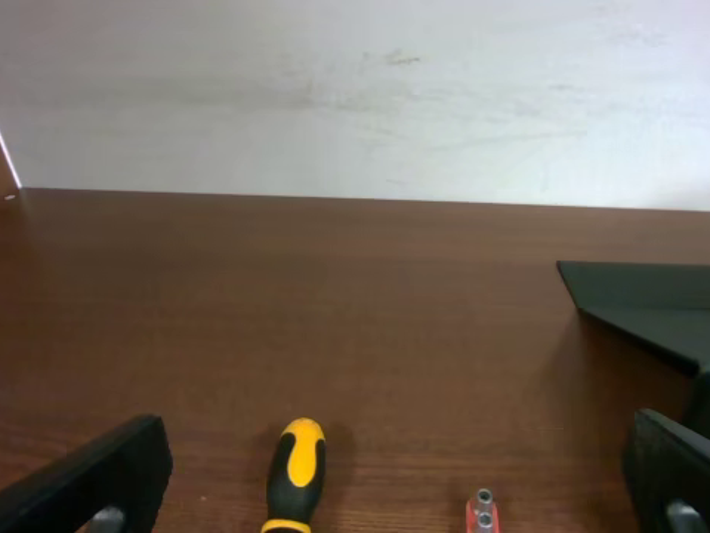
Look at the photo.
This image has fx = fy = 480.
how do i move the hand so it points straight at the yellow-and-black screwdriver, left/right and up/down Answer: left by 0.052 m, down by 0.130 m
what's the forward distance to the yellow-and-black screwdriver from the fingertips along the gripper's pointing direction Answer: 0.107 m
